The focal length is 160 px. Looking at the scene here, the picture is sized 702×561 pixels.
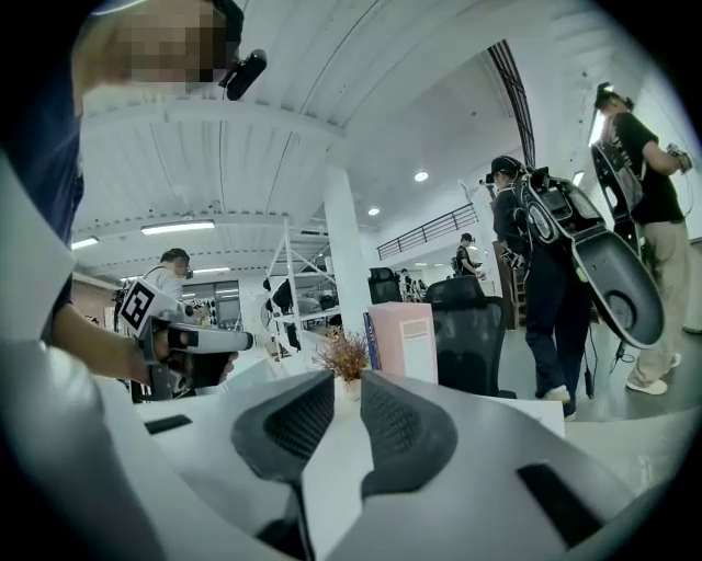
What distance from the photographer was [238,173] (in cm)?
161.7

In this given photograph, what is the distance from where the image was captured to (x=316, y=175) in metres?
2.00

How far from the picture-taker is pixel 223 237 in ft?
10.18

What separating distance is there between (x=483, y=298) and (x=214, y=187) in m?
3.08

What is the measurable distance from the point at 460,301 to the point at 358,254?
40.39 inches

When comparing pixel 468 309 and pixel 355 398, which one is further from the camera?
pixel 468 309

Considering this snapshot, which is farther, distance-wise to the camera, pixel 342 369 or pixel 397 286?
pixel 397 286

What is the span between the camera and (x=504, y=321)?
611 mm

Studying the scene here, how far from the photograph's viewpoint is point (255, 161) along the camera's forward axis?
1.52m

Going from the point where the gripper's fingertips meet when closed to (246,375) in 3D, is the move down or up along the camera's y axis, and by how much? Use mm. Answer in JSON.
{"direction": "down", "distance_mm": 722}

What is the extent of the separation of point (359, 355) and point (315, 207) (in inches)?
106.25

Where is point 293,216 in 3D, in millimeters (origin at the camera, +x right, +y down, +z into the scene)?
(-1094, -1318, 2892)

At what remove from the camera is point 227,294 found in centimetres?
515.5

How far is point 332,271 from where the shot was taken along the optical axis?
68.41 inches

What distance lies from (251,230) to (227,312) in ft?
12.19

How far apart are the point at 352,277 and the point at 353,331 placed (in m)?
0.49

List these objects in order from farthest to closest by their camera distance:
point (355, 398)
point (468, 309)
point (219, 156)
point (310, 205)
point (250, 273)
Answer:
point (250, 273) > point (310, 205) > point (219, 156) > point (468, 309) > point (355, 398)

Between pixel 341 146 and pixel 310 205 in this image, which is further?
pixel 310 205

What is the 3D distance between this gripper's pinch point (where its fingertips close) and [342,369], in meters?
0.44

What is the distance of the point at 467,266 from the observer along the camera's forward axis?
99.37 inches

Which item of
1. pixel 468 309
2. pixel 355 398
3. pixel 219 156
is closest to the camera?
pixel 355 398

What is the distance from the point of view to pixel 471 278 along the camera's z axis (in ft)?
2.42

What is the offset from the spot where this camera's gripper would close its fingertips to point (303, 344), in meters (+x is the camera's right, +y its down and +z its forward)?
(-0.420, 0.464, 1.289)

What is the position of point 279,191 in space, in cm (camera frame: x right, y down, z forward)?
(-107.2, -141.2, 214.9)

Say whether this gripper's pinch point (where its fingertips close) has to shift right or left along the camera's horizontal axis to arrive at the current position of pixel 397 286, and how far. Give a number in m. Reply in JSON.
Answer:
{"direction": "right", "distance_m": 0.534}

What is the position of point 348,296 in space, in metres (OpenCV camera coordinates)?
(-0.030, 0.093, 1.504)

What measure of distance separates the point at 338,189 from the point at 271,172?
100.7 centimetres
